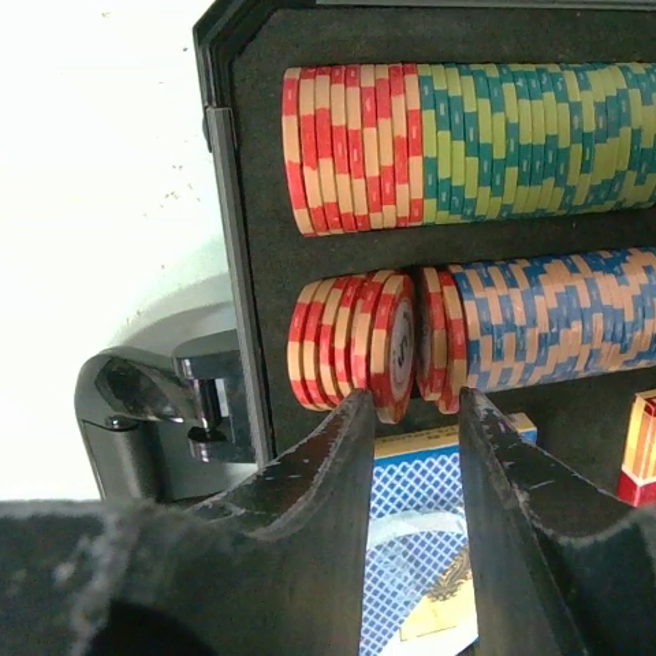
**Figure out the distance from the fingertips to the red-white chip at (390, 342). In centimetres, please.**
around 1.6 centimetres

